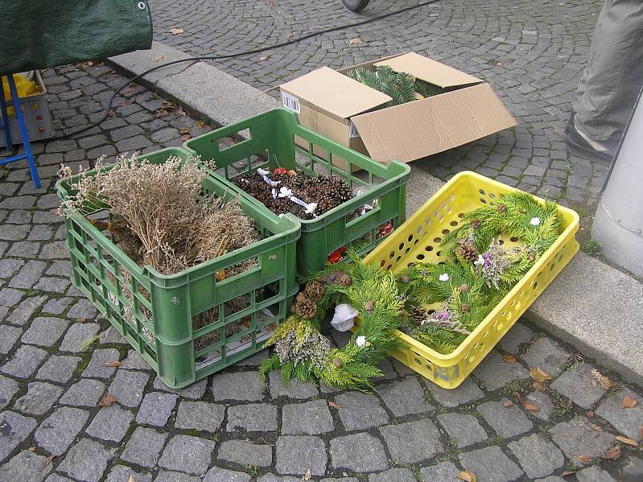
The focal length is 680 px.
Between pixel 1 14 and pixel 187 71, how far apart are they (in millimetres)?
2128

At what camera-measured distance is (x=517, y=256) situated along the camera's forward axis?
10.1 feet

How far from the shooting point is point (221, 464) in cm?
244

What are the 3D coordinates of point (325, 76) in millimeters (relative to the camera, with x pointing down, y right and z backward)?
(-968, 24, -4035)

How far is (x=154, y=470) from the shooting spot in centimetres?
242

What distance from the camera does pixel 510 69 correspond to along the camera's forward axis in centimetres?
536

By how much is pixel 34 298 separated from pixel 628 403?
261 cm

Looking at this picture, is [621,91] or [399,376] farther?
[621,91]

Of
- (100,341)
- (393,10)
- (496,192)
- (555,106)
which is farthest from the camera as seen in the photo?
(393,10)

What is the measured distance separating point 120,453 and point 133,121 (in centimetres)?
282

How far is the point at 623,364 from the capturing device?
2.80m

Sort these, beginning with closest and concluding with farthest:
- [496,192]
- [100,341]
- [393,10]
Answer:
[100,341] < [496,192] < [393,10]

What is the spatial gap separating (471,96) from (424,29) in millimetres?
2378

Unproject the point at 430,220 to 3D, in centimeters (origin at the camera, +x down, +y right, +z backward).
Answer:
(-11, 55, -345)

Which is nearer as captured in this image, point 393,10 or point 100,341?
point 100,341

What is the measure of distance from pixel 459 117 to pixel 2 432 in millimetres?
2851

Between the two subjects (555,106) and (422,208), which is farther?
(555,106)

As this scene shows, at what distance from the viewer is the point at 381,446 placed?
2.51 meters

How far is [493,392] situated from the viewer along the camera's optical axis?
2.75 m

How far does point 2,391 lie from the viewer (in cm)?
271

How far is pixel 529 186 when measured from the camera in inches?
157

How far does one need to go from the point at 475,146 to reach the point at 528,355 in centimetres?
180

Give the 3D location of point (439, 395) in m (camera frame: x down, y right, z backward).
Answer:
(0.61, 0.47, -2.72)
